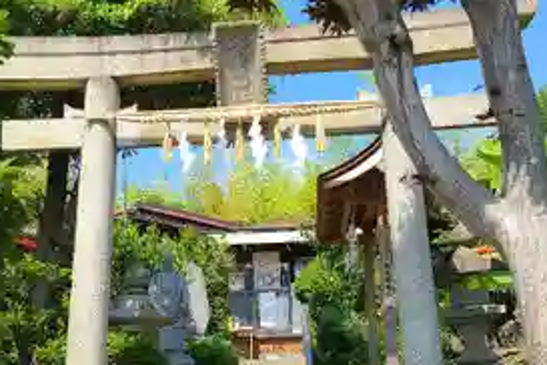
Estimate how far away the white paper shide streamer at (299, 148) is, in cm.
615.2
